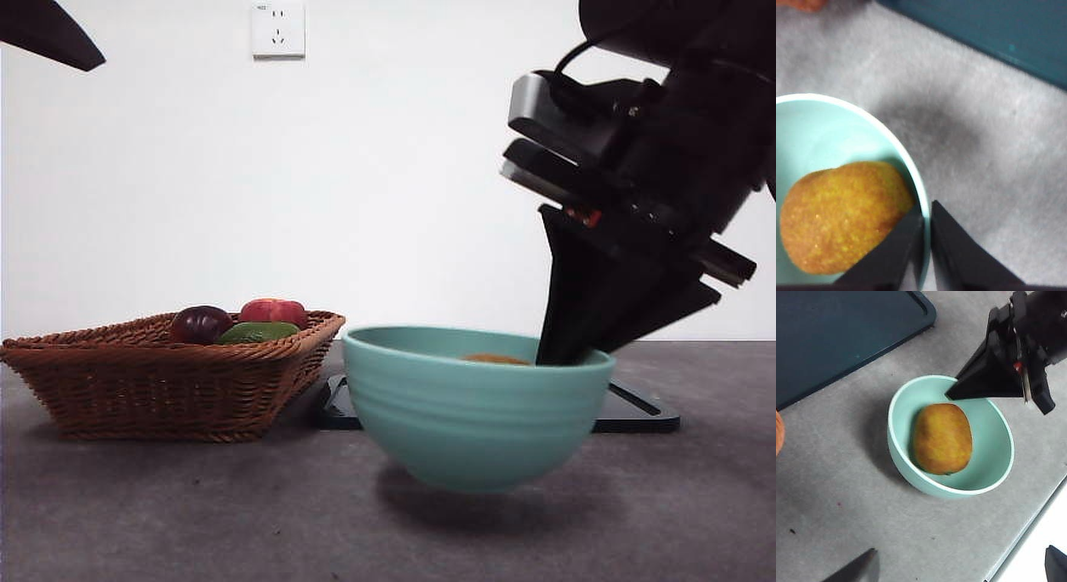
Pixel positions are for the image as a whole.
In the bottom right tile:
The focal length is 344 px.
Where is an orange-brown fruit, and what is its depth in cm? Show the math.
Position in the image: (942, 437)
Edge pixels: (941, 402), (941, 474)
Apparent span = 474 - 402 = 72 px
Actual span ~ 7.0 cm
Depth = focal length * actual span / apparent span = 344 * 7.0 / 72 = 33.4 cm
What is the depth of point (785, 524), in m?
0.288
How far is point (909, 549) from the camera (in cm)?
32.0
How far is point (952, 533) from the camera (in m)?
0.343
